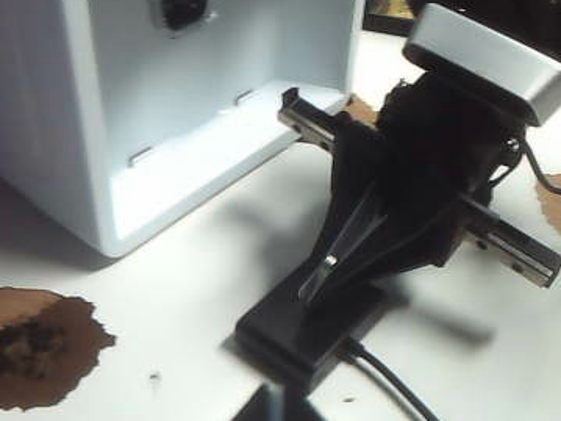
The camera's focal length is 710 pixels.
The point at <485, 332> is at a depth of 16 inches.
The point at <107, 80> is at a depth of 16 inches.
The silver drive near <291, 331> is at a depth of 14 inches.
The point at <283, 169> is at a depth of 20 inches.
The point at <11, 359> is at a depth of 15 inches.
